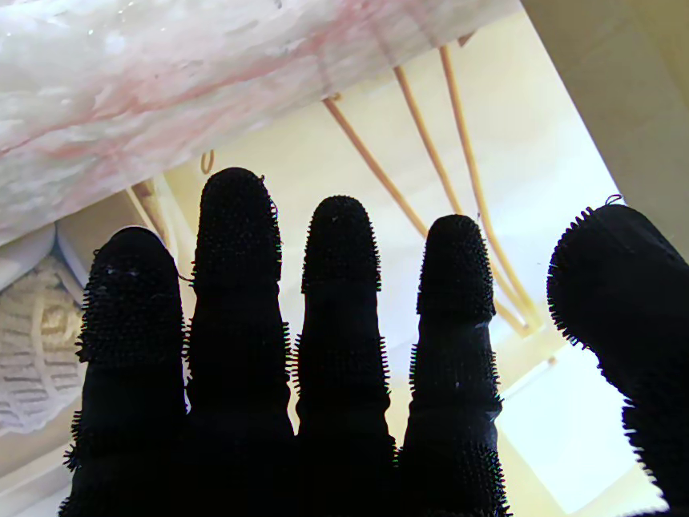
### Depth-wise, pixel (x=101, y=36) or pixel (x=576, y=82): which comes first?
Pixel (x=101, y=36)

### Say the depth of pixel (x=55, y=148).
313 mm

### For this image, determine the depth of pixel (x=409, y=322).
562 mm

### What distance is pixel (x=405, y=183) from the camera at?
582 mm

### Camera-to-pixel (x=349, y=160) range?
566 mm

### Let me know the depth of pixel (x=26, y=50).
210 mm

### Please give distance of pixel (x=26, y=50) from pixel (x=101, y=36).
35 mm

